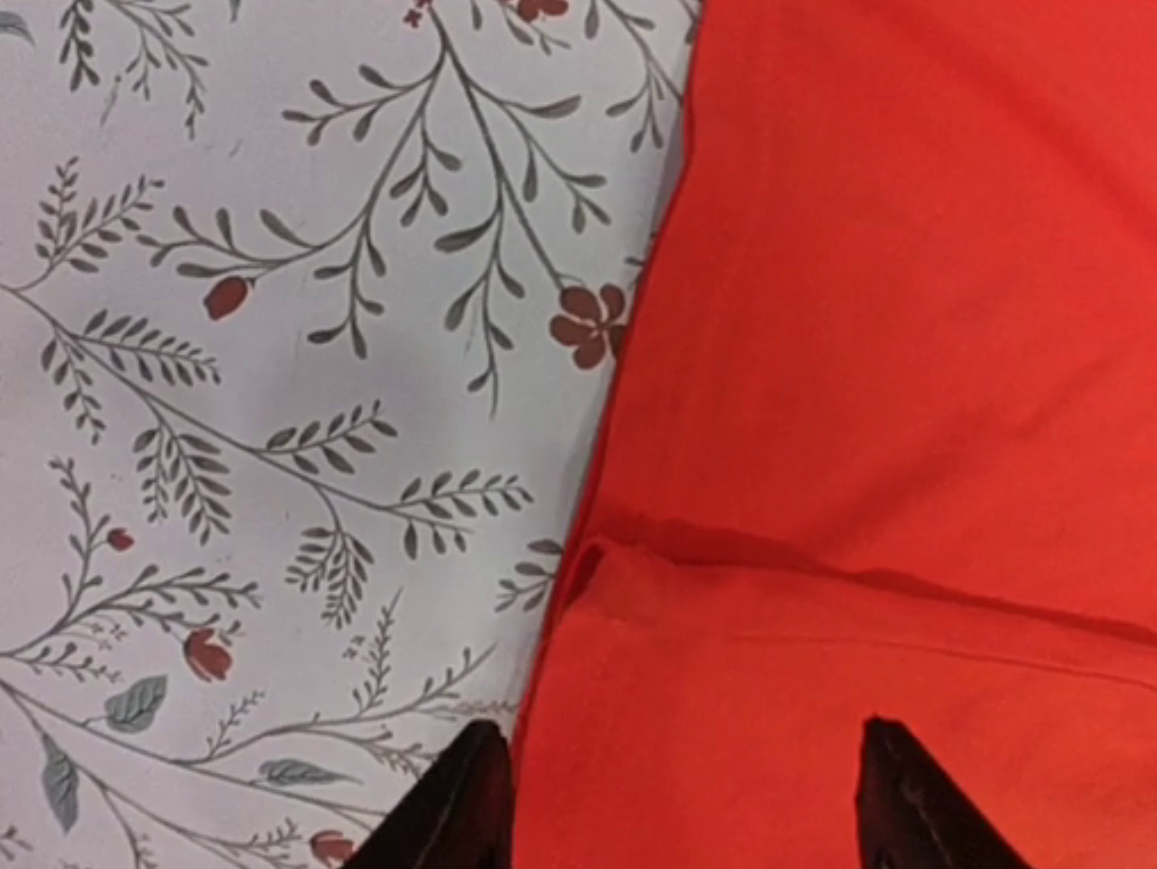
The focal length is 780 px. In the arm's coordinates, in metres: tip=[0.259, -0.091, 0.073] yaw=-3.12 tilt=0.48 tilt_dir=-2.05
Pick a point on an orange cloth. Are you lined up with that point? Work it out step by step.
Orange cloth: at (1010, 442)
Spot straight below the gripper: (608, 595)
Error right in the image ≈ 0.102 m
Error up in the image ≈ 0.029 m
Image right, in the arm's axes = (cos(yaw), sin(yaw)) = (cos(-3.12), sin(-3.12)) = (-1.000, -0.022)
Image up, in the arm's axes = (-sin(yaw), cos(yaw)) = (0.022, -1.000)
Move = error right × image right + error up × image up = 0.102 × (-1.000, -0.022) + 0.029 × (0.022, -1.000) = (-0.101, -0.031) m
Goal = tip + move = (0.259, -0.091) + (-0.101, -0.031) = (0.158, -0.122) m
Length of the move = √((-0.101)² + (-0.031)²) = 0.106 m
Lined up (within 0.02 m)? 0.106 ≥ 0.02, so no
